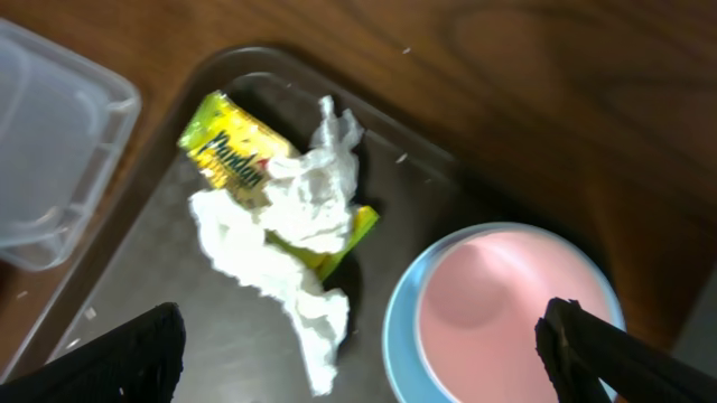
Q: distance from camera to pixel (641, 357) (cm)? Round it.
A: Roughly 6 cm.
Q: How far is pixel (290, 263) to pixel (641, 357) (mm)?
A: 168 mm
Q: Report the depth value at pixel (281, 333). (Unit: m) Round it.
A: Depth: 0.24 m.
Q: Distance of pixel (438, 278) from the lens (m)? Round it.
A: Maybe 0.23 m.
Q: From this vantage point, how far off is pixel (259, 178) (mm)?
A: Looks like 229 mm.
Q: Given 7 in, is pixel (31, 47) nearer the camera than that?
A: Nope.
